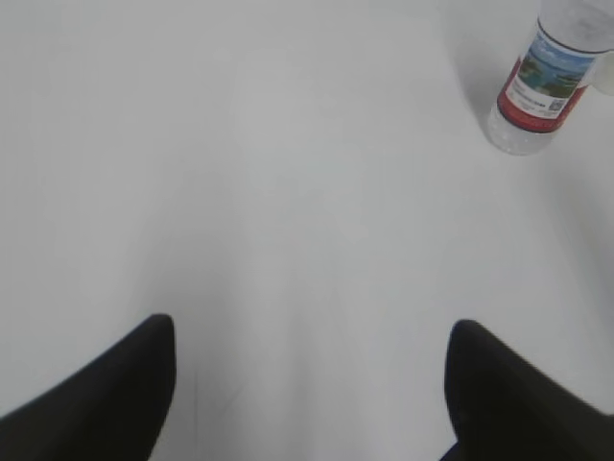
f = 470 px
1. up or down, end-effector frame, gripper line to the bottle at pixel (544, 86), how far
0.032 meters up relative to the gripper axis.
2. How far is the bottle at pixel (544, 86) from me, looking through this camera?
0.381 meters from the camera.
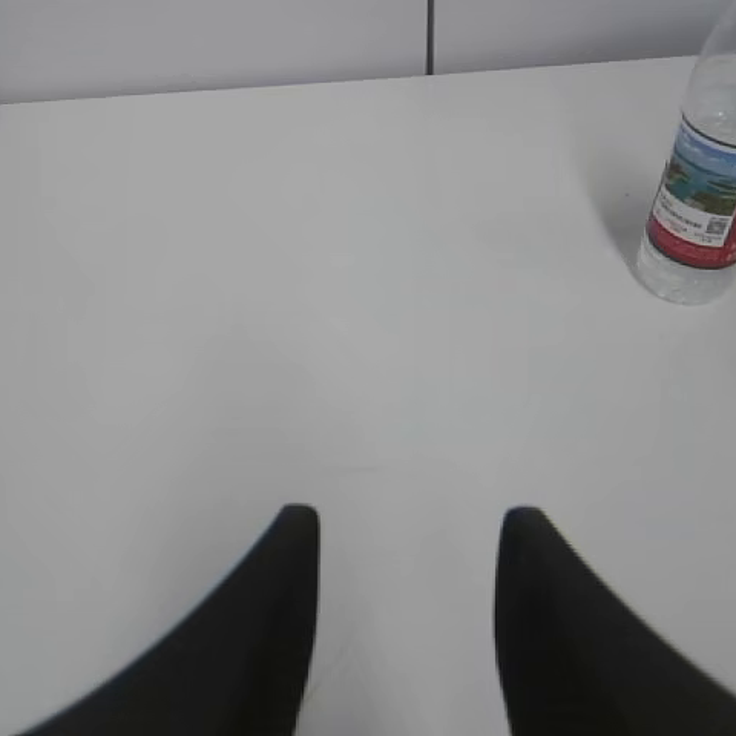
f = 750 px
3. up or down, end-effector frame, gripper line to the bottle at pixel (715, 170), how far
0.012 meters up relative to the gripper axis.
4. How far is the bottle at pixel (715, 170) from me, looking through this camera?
0.413 meters from the camera.
